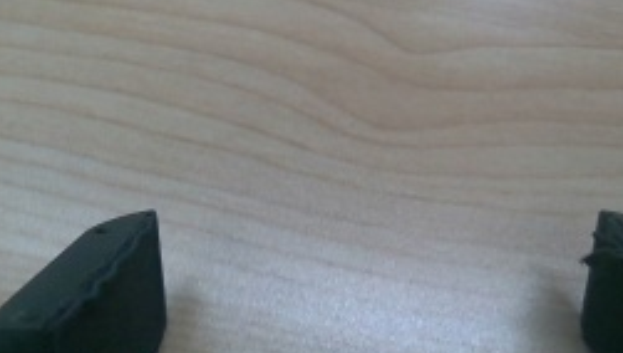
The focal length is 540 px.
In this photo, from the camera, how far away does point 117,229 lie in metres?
0.083

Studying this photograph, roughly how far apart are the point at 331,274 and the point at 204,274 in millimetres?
25

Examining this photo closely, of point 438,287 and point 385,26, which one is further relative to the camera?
point 385,26

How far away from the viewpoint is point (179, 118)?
128 millimetres

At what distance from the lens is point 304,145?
123 mm

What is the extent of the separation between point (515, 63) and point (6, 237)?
12.3 cm

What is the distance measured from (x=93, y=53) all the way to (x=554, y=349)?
0.126m

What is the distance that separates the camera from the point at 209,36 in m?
0.142

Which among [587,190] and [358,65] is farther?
[358,65]

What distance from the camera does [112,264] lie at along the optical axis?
0.242ft

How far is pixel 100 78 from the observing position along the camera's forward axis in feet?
0.443

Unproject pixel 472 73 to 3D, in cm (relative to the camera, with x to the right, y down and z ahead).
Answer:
(4.0, -2.5, 13.3)

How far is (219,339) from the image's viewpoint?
101 mm

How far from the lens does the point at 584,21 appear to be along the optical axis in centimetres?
14.1

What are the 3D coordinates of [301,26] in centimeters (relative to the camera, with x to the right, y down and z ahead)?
(-0.2, -3.9, 14.3)

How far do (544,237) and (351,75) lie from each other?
58 mm

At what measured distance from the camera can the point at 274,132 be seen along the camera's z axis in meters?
0.125

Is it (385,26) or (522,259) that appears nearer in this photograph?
(522,259)

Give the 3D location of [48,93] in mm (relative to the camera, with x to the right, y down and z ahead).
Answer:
(-64, -20, 133)

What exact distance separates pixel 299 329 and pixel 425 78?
68mm
